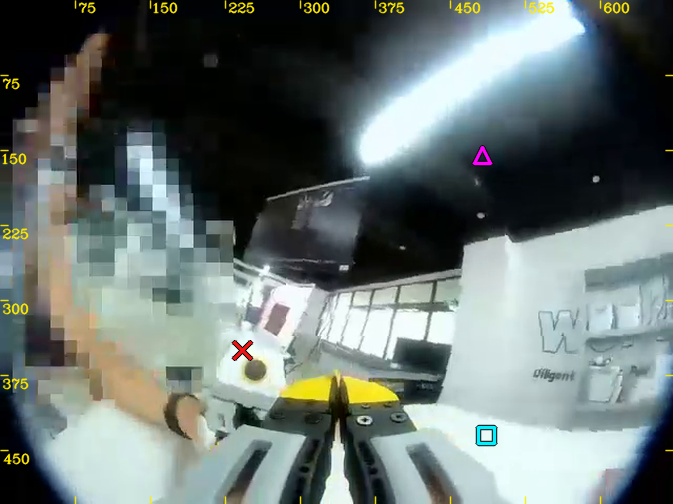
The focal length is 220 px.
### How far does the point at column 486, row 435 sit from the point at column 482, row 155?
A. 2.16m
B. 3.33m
A

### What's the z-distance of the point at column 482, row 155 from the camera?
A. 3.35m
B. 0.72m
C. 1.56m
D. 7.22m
C

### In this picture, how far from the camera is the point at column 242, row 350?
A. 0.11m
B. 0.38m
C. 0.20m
C

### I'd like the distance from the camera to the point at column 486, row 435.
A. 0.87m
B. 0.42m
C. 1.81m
B

